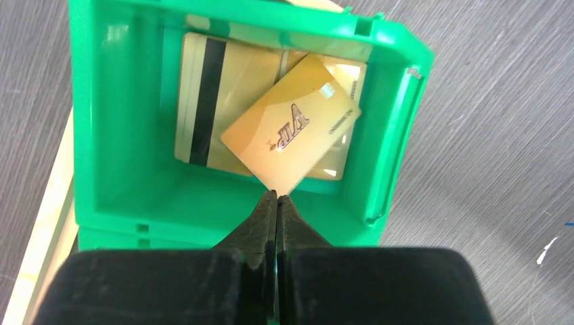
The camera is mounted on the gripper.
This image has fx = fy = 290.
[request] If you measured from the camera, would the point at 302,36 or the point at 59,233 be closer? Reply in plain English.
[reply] Going with the point at 302,36.
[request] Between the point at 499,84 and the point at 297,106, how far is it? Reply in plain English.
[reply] About 14.8 centimeters apart.
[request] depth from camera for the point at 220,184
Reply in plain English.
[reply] Estimated at 21.4 centimeters.
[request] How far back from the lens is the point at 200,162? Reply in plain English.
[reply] About 21.5 centimeters from the camera.
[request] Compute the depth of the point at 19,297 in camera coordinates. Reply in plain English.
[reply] Close to 20.4 centimeters.
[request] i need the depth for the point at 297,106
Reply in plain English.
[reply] Depth: 19.1 centimeters.
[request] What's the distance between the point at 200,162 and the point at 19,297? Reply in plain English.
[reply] Estimated: 15.7 centimeters.
